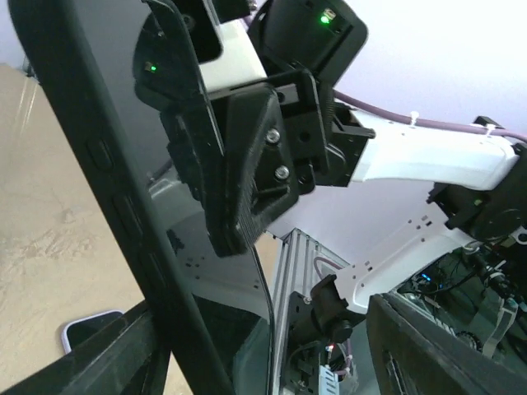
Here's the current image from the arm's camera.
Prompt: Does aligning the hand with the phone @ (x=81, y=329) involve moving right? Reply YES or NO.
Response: NO

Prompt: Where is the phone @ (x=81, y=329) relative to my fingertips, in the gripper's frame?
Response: left: 0.223 m / down: 0.234 m / forward: 0.203 m

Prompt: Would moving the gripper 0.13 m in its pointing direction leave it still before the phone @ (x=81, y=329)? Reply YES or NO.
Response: YES

